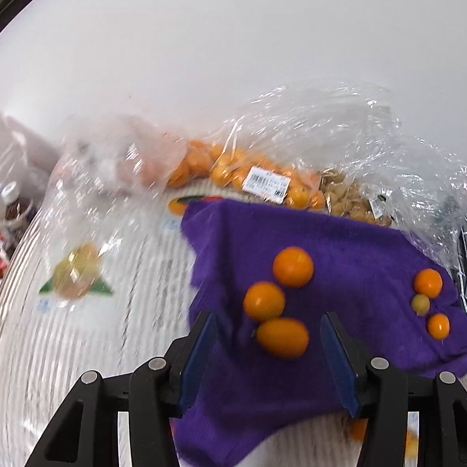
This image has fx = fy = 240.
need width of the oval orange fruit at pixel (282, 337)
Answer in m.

about 0.04 m

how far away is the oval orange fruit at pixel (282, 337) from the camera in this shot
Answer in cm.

about 18 cm

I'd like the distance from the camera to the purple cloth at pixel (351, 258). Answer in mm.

about 299 mm

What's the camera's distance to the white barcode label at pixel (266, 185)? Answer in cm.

about 32 cm

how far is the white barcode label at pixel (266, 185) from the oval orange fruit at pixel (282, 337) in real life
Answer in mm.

about 211 mm

